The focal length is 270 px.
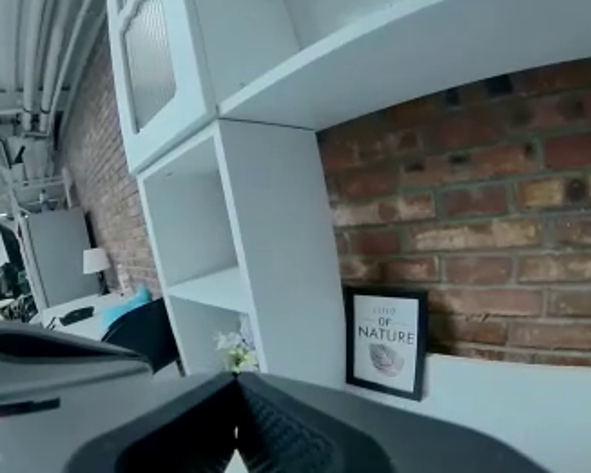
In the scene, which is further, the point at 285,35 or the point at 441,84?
the point at 285,35

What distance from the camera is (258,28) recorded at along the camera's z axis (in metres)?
0.39

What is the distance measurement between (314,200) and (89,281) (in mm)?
2338

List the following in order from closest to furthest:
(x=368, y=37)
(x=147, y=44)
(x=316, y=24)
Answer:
(x=368, y=37), (x=147, y=44), (x=316, y=24)

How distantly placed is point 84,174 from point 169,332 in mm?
2127

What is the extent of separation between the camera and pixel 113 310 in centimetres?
106.9

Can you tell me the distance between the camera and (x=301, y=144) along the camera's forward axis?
456mm

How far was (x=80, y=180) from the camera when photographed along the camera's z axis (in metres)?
2.02

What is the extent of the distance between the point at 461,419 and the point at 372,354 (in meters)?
0.19

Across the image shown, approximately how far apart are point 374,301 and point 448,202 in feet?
0.72

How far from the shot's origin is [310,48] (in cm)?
22.9

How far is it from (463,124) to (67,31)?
7.064 feet

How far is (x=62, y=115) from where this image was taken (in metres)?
2.21

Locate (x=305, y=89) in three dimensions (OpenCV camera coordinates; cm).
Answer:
(1.6, -16.9, 29.9)

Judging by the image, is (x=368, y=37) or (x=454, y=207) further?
(x=454, y=207)

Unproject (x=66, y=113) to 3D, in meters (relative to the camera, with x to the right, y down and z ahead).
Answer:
(-2.305, -1.317, 2.081)

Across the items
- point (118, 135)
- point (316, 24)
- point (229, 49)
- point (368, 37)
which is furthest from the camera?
point (118, 135)

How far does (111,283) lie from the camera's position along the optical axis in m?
1.86

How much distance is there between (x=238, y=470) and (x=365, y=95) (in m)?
0.58

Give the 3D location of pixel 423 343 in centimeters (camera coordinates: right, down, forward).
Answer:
(22.3, 18.0, 44.5)

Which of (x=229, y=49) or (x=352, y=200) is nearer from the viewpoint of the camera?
(x=229, y=49)

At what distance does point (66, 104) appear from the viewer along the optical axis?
2.06m

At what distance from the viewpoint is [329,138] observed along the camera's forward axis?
56.7 cm
